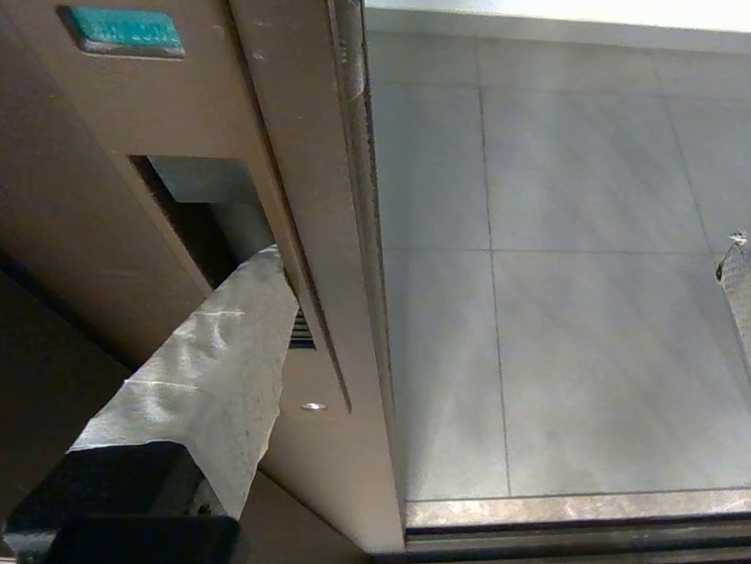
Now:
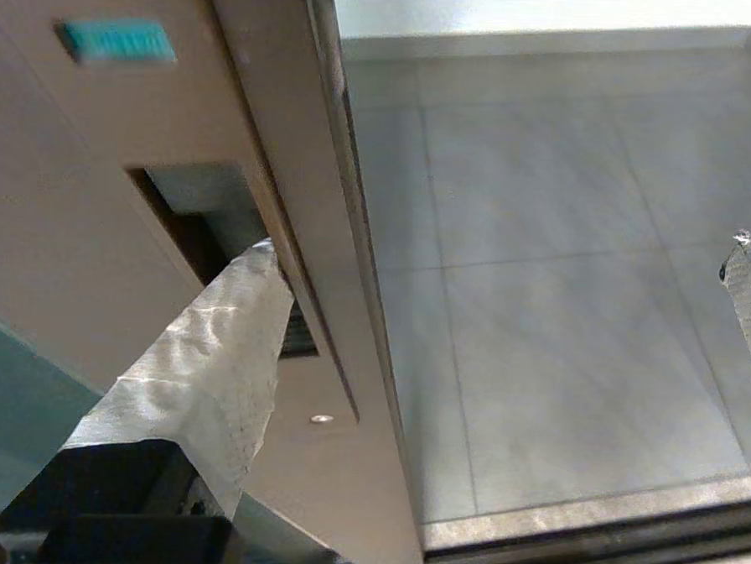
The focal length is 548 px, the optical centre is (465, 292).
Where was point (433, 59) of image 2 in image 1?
[495, 39]
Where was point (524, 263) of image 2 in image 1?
[572, 254]
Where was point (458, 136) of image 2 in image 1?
[515, 120]
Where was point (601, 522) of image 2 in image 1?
[630, 517]
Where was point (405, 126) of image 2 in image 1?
[463, 105]
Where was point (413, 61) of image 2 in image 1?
[475, 40]
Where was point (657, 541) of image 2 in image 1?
[684, 542]
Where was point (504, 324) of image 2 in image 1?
[549, 313]
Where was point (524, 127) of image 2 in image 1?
[581, 118]
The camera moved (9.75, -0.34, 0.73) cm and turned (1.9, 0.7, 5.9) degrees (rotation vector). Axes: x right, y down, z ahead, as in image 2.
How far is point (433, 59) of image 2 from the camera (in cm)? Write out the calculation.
In image 1: (495, 39)
Lens distortion: small
With the camera's turn undone = (495, 39) rotated by (-1.9, -0.7, -5.9) degrees = (463, 59)
Parallax in x = 463 − 433 = 30 px
Pixels from centre = 463 − 465 = -2 px
Depth = (focal length × move right − pixels from centre × move ahead) / parallax = (548 × 9.75 − (-2) × 0.73) / 30 = (5343 − (-1.46)) / 30 = 5344.46 / 30 = 178.1 cm
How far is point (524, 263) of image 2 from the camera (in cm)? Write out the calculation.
In image 1: (572, 254)
Lens distortion: small
With the camera's turn undone = (572, 254) rotated by (-1.9, -0.7, -5.9) degrees = (561, 262)
Parallax in x = 561 − 524 = 37 px
Pixels from centre = 561 − 465 = 96 px
Depth = (focal length × move right − pixels from centre × move ahead) / parallax = (548 × 9.75 − 96 × 0.73) / 37 = (5343 − 70.08) / 37 = 5272.92 / 37 = 142.5 cm
